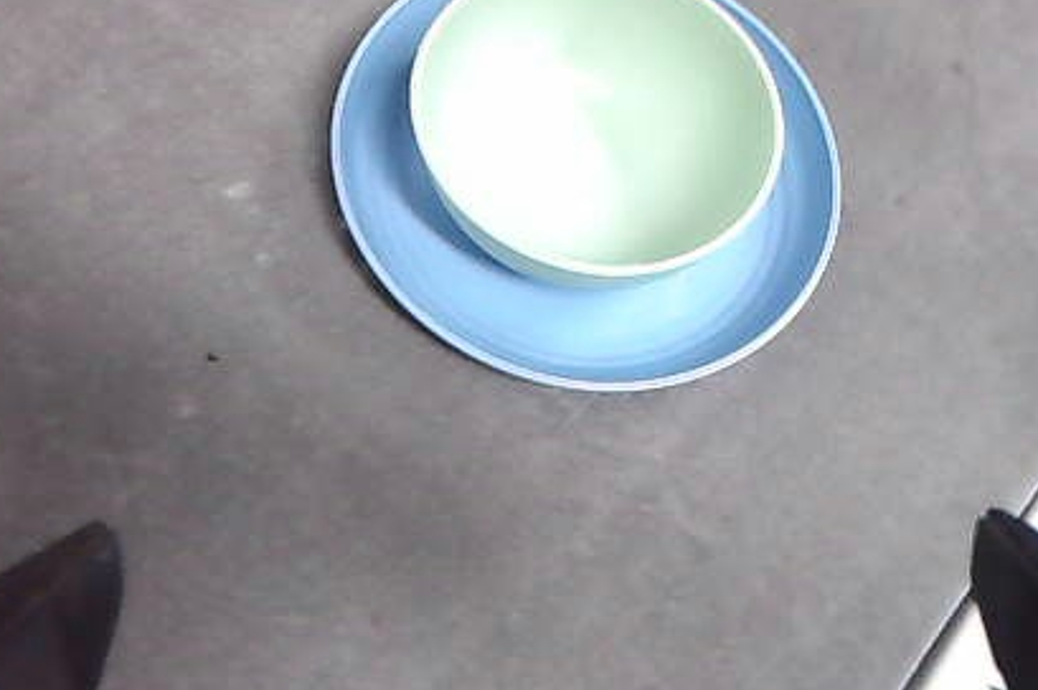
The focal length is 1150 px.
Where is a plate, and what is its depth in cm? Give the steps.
Location: (676, 328)
Endpoints: (333, 167), (838, 167)
Size in the image = 838 - 333 = 505 px
True size ~ 20.0 cm
Depth = focal length * true size / size in the image = 1150 * 20.0 / 505 = 45.5 cm
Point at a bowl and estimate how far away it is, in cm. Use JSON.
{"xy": [592, 105], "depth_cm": 48.2}
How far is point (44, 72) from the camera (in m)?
0.453
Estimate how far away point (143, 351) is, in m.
0.408
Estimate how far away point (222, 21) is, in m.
0.477
